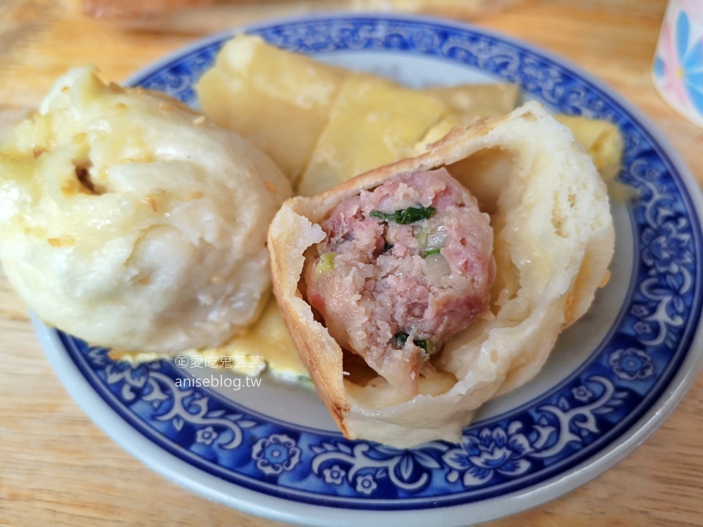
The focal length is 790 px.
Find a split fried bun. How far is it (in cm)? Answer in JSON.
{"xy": [521, 288], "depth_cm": 16.4}
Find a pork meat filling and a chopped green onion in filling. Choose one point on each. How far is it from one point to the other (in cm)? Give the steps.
Pork meat filling: at (402, 272), depth ≈ 16.5 cm
Chopped green onion in filling: at (405, 215), depth ≈ 16.8 cm
Offset across the image ≈ 1.2 cm
Depth offset = 16.8 - 16.5 = 0.3 cm
Straight-line distance = √(offset across the image² + depth offset²) = √(1.2² + 0.3²) = 1.2 cm
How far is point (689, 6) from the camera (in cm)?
22.3
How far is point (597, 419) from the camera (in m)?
0.168
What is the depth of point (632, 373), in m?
0.175
